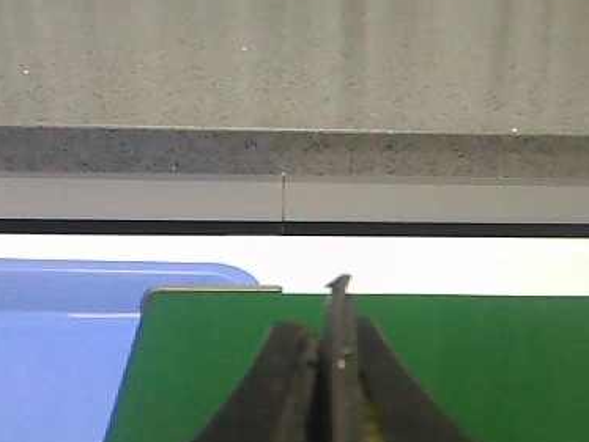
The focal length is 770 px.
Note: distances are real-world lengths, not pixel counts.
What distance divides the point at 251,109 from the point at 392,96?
0.395ft

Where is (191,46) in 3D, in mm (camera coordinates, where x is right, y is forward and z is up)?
(-100, 749, 170)

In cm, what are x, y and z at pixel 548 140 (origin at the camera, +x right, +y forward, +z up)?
(19.2, 57.6, 6.1)

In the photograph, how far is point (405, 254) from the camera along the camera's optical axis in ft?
1.979

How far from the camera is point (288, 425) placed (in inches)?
3.40

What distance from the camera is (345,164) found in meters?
0.594

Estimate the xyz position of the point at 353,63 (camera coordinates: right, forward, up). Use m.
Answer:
(0.055, 0.710, 0.146)

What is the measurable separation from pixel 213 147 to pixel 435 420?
1.684 ft

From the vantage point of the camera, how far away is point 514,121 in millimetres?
591

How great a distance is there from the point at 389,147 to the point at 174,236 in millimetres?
189

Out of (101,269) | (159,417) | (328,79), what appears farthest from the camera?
(328,79)

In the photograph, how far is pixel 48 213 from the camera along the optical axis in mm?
624

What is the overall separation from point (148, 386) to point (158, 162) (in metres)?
0.247

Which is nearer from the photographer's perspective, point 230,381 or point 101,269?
point 230,381

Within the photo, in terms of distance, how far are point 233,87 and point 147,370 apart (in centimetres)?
32.2

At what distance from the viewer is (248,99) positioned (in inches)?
24.77

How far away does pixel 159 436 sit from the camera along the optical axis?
35.5 centimetres

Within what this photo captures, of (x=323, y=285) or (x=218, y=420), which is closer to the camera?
(x=218, y=420)

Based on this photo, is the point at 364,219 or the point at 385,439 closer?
the point at 385,439

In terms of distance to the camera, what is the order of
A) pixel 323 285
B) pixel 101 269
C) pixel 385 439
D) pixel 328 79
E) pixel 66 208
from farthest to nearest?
pixel 328 79, pixel 66 208, pixel 323 285, pixel 101 269, pixel 385 439

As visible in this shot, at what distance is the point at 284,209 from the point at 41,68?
0.835 feet

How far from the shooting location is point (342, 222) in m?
0.627

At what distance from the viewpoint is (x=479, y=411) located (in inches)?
14.38
